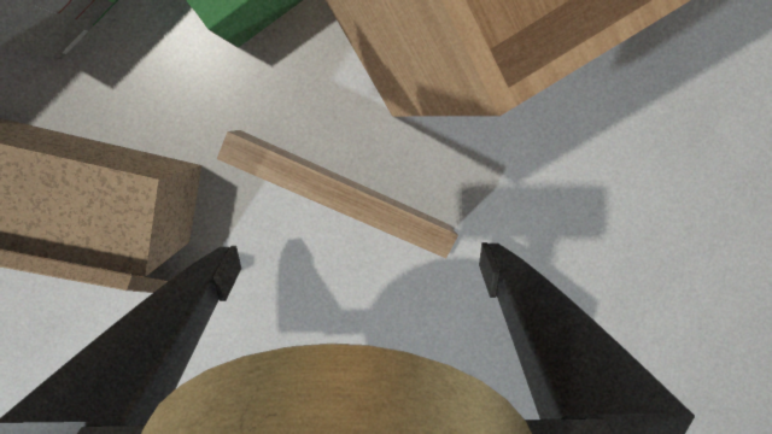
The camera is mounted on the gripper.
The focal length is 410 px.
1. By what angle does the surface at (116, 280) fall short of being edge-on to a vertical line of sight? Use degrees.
63°.
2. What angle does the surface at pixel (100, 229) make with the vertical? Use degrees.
90°.
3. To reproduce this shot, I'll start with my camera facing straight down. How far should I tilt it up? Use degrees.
15°.
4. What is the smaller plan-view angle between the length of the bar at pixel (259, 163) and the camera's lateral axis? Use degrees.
25°.
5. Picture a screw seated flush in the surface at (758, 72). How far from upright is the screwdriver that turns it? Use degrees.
0°.
